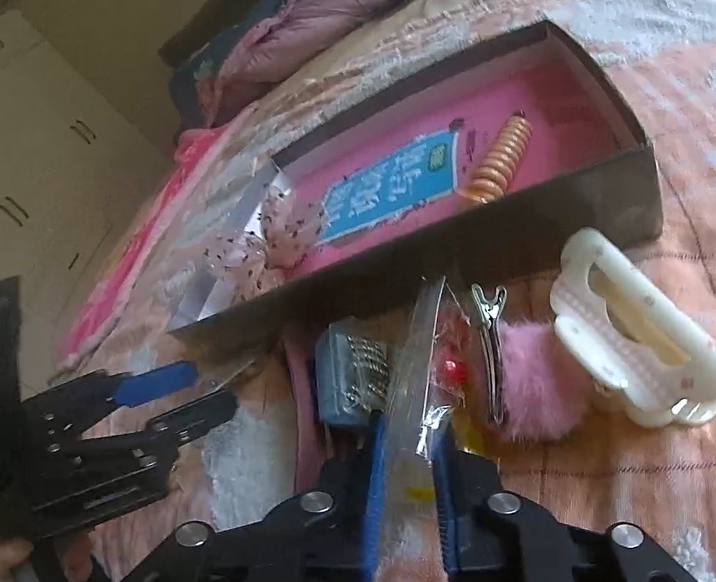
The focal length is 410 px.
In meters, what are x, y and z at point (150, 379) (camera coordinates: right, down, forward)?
(-0.136, 0.054, 0.233)

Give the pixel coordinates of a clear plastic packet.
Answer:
(422, 366)

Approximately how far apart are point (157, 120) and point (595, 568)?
10.428 feet

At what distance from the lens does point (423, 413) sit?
4.43 inches

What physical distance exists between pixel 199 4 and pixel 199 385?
8.331 ft

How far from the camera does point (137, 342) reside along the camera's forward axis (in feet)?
1.508

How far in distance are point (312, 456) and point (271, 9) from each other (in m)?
1.482

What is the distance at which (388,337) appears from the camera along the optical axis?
0.194m

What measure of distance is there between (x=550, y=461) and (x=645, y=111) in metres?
0.196

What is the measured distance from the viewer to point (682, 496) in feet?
0.252

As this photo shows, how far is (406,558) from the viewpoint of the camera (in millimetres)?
124

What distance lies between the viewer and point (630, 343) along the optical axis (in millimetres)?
97

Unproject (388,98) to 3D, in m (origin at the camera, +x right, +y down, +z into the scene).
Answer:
(0.023, -0.173, 0.334)

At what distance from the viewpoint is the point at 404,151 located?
0.291m

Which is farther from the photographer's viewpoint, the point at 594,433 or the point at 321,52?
the point at 321,52

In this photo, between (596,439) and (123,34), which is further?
(123,34)

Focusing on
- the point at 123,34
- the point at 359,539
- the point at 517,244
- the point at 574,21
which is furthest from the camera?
the point at 123,34

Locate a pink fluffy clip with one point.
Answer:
(534, 399)

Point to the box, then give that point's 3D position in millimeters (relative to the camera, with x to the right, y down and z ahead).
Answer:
[477,247], at (46, -17, 152)

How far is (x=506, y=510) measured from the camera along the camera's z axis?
0.224ft
